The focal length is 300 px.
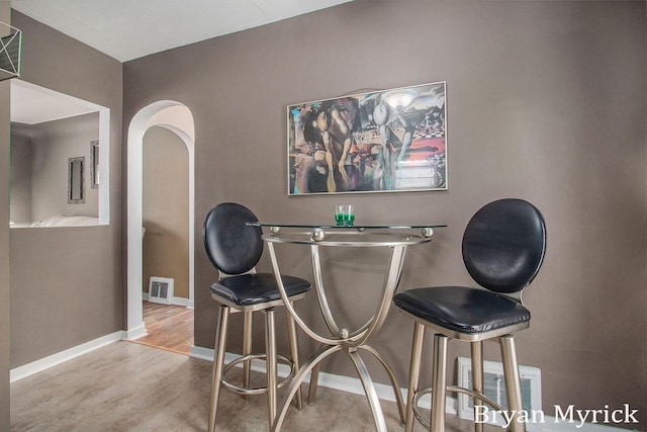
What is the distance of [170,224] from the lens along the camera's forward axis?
403 cm

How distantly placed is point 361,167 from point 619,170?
1.36m

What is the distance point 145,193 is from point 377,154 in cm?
359

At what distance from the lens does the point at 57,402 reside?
188 cm

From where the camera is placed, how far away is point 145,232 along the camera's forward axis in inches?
163

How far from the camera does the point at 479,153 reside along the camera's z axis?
1774mm

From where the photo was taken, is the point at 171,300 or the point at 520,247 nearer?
the point at 520,247

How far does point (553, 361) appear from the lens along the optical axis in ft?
5.43

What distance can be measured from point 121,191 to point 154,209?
1303 mm

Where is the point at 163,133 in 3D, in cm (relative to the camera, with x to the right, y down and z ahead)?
(-215, -111, 404)

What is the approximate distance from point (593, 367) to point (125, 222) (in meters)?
3.64

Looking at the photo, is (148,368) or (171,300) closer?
(148,368)

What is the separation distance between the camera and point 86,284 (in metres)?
2.63

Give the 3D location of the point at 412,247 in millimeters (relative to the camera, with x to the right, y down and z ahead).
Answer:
(564, 198, 1897)

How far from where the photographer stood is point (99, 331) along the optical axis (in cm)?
272

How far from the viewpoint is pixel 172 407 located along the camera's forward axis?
1830mm

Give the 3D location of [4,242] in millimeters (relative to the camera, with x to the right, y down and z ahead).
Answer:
(-1571, 129, 1481)

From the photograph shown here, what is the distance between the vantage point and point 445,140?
5.97ft

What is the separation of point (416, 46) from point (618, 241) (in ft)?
5.14

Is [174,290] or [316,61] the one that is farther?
[174,290]

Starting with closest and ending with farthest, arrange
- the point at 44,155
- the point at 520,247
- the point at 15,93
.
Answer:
the point at 520,247
the point at 15,93
the point at 44,155

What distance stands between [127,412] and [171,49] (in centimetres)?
280

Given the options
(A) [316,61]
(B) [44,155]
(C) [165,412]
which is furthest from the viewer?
(B) [44,155]
